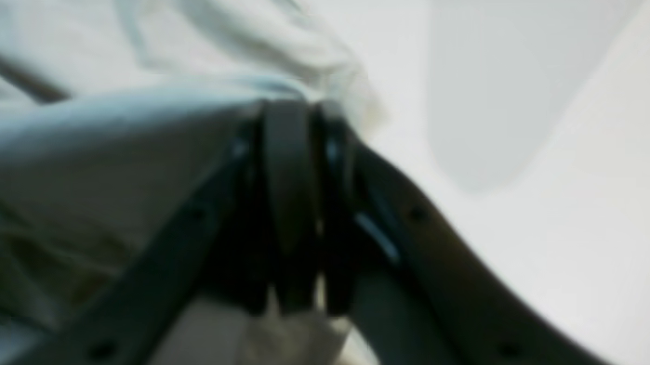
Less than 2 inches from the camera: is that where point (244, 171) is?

No

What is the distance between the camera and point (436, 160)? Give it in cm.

30 centimetres

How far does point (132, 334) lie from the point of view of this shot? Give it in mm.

60 millimetres

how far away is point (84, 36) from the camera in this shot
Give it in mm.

256 millimetres

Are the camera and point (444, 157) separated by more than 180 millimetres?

Yes

